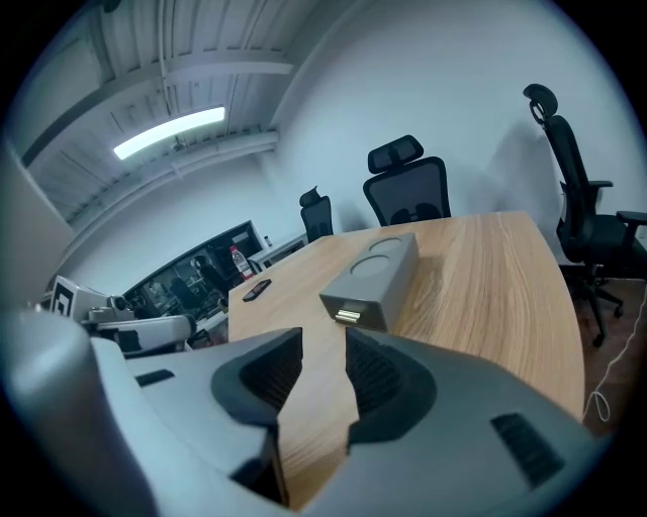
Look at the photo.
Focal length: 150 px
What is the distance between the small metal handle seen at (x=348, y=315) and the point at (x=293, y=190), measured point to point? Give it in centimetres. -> 267.4
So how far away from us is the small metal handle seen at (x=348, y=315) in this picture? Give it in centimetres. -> 22.7
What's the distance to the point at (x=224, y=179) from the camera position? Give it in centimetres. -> 225.3
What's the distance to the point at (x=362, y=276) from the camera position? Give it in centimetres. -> 26.1
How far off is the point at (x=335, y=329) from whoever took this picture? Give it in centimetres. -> 26.1
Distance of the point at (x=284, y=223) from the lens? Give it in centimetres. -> 291.7
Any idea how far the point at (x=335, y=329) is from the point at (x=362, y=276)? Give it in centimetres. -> 10.9
